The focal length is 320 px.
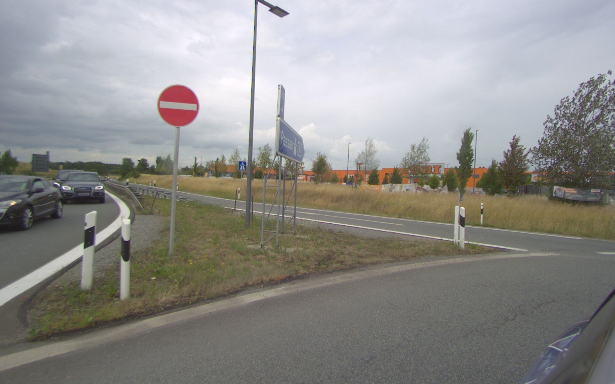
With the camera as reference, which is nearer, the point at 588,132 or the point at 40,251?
the point at 40,251

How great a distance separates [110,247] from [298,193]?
23.5 meters

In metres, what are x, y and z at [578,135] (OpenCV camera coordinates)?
(20.87, -3.85, 24.14)

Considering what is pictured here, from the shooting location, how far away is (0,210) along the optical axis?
7693 millimetres

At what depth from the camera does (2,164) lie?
58.0 m

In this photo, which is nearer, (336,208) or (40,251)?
(40,251)

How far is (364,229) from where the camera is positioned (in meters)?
10.5

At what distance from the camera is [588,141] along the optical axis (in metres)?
23.8

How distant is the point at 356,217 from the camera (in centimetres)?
1452

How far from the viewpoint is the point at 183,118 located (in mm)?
5806

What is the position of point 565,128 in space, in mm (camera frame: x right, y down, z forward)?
(21680, -4759, 26288)

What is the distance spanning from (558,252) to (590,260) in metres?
0.79

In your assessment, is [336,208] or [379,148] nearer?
[336,208]

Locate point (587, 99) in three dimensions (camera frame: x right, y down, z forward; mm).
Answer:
(21856, -6580, 24437)

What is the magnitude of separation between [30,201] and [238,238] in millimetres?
5755

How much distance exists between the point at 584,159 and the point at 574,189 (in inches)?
94.6

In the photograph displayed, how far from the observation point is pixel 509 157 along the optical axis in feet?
107

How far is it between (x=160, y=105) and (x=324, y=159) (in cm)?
4315

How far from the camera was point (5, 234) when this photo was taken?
7568mm

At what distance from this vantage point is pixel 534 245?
880 cm

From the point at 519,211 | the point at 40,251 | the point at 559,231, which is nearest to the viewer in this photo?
the point at 40,251

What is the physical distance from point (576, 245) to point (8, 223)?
1505 centimetres

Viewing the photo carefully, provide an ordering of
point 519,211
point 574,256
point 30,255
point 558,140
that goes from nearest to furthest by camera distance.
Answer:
point 30,255 → point 574,256 → point 519,211 → point 558,140
